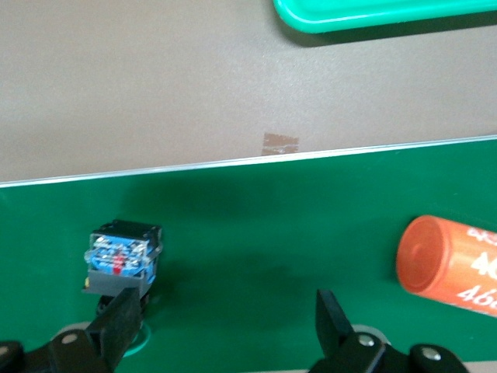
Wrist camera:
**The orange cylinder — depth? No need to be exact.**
6 inches.

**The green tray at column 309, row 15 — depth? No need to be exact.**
8 inches.

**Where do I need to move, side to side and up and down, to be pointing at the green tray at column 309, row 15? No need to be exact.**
2 inches right, 7 inches up.

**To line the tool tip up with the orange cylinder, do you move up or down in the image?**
Up.

